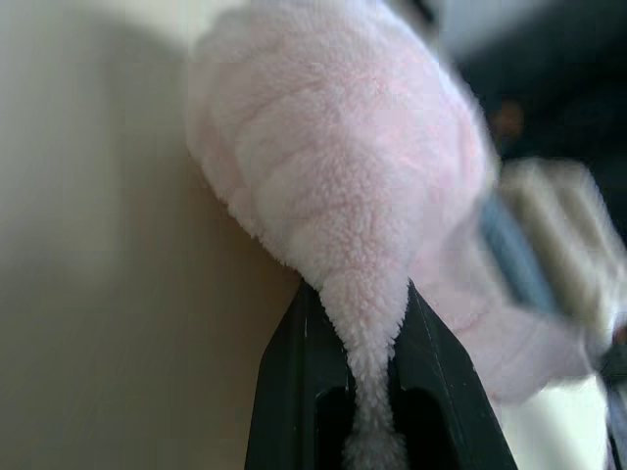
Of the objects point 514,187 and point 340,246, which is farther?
point 514,187

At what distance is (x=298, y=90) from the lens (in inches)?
3.19

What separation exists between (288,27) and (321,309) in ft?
0.212

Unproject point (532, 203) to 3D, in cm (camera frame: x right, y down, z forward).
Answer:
(20.5, -3.2, 36.1)

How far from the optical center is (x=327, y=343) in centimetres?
6.3

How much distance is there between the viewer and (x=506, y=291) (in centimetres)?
37.2

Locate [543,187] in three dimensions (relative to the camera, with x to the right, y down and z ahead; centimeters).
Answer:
(24.4, -5.3, 40.8)

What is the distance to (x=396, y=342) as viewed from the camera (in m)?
0.063

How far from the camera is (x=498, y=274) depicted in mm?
375

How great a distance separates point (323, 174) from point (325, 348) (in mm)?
31

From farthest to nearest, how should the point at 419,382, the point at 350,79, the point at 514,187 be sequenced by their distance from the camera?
the point at 514,187 → the point at 350,79 → the point at 419,382

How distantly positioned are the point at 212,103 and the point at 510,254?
1.149 feet

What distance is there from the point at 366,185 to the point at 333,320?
2.5 cm

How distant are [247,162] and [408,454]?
0.063 m

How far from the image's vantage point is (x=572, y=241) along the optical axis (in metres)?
0.369

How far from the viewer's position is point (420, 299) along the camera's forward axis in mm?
68

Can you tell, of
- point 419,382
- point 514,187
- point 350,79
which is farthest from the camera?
point 514,187

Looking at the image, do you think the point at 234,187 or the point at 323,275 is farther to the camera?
the point at 234,187

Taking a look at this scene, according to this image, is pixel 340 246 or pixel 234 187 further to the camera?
pixel 234 187

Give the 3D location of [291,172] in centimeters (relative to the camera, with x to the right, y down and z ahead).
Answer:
(-0.4, -1.2, 7.5)

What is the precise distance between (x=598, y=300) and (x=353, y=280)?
0.377 meters

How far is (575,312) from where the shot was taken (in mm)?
350

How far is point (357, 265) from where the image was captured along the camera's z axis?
0.065 metres
